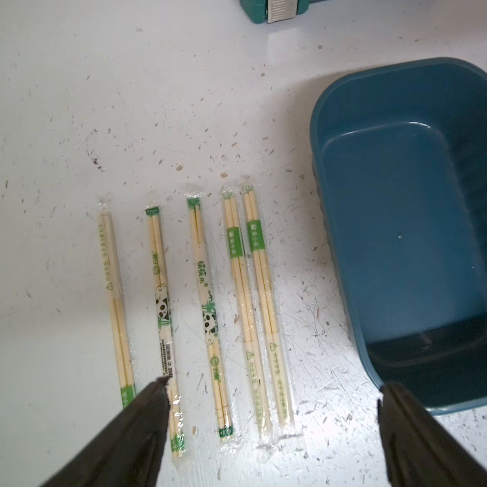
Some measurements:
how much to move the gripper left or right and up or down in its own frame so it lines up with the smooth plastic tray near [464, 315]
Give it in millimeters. right 174 mm and down 81 mm
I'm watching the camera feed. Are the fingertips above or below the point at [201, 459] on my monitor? above
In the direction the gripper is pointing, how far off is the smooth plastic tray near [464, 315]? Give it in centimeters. approx. 13.2 cm
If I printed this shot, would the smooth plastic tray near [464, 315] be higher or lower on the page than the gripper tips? higher
